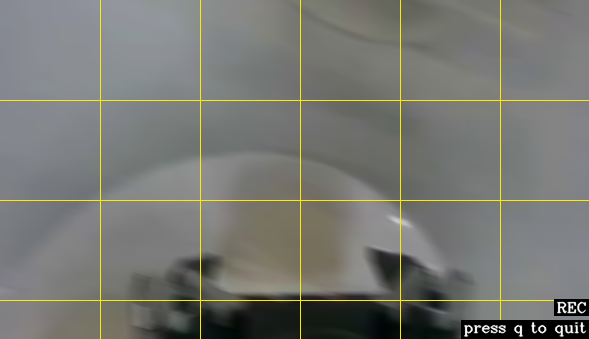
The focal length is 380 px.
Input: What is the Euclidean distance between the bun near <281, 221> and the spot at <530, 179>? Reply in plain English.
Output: It's about 212 millimeters.
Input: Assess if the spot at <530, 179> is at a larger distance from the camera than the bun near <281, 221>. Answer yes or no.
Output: Yes.
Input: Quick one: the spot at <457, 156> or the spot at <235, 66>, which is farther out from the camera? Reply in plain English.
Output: The spot at <457, 156> is further away.
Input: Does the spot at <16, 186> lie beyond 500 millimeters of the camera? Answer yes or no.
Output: No.
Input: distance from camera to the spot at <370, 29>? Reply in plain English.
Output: That's 274 millimeters.
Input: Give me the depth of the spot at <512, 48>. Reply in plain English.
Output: 313 millimeters, roughly.
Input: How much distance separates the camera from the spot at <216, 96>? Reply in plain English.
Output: Around 250 millimeters.
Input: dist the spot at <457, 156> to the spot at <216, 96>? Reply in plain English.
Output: Roughly 186 millimeters in a straight line.
